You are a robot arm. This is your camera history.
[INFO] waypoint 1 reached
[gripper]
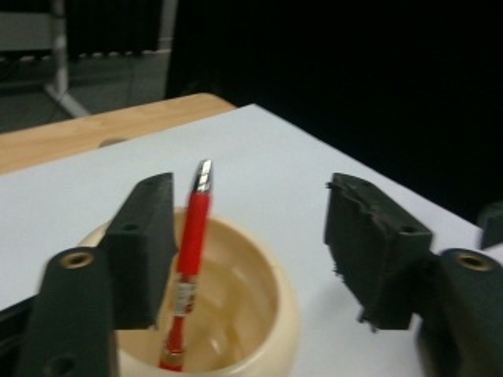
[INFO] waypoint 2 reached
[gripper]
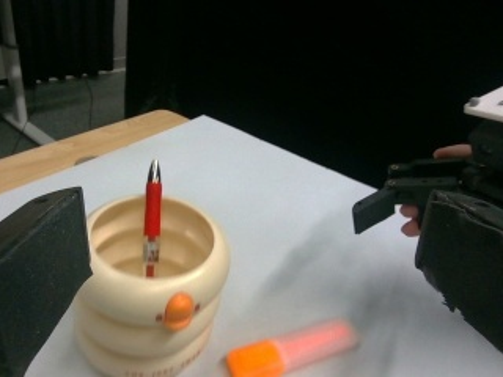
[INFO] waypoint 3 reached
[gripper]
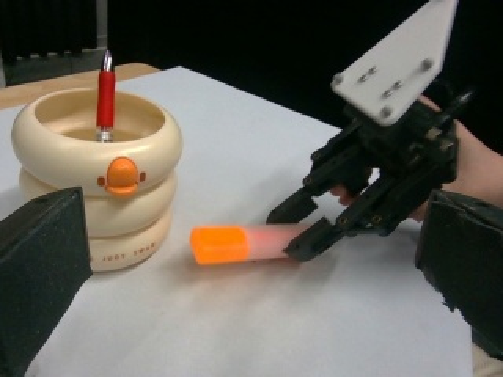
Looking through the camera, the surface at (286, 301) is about 25.2 centimeters away.
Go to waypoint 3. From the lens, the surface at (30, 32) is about 193.8 centimeters away.
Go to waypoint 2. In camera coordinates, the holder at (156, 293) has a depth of 18.2 centimeters.
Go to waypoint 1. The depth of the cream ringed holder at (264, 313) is 16.5 centimeters.
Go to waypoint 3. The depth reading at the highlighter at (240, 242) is 23.6 centimeters.
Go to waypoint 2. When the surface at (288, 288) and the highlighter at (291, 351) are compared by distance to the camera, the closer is the highlighter at (291, 351).
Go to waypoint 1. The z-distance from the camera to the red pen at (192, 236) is 15.6 centimeters.
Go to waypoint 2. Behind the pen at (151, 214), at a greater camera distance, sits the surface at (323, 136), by 94.3 centimeters.
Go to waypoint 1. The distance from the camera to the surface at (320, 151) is 49.7 centimeters.
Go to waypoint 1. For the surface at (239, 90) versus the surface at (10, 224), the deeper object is the surface at (239, 90).
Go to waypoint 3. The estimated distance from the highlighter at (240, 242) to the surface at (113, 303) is 9.2 centimeters.
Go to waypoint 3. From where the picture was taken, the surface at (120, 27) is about 135.7 centimeters away.
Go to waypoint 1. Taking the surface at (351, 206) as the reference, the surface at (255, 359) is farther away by 2.6 centimeters.
